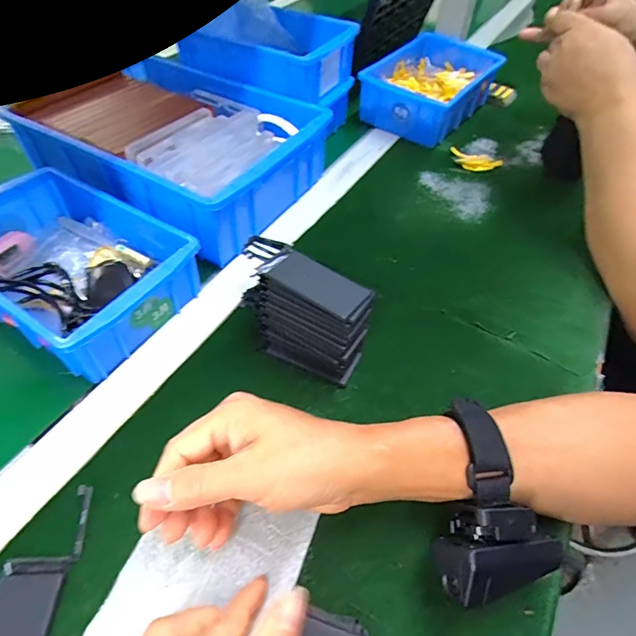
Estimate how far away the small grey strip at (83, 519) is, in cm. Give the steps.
Edge pixels: (85, 484), (78, 559)
Actual span ≈ 4.7 cm
Span in the image = √((85 − 78)² + (559 − 484)²) = 75 px
Focal length ≈ 430 px
Depth = focal length × actual span / span in the image = 430 × 4.7 / 75 = 26.9 cm
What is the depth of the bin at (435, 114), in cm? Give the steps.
Edge pixels: (361, 70), (472, 115)
Actual span ≈ 17.5 cm
Span in the image = √((472 − 361)² + (115 − 70)²) = 120 px
Depth = focal length × actual span / span in the image = 430 × 17.5 / 120 = 62.7 cm
